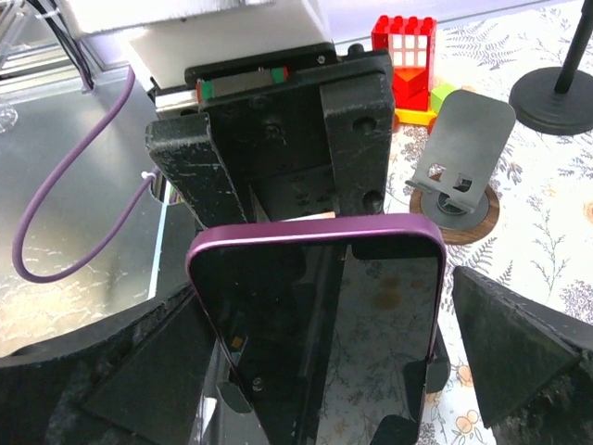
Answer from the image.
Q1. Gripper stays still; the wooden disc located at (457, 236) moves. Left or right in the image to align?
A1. Left.

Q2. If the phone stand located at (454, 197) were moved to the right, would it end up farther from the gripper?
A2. Yes.

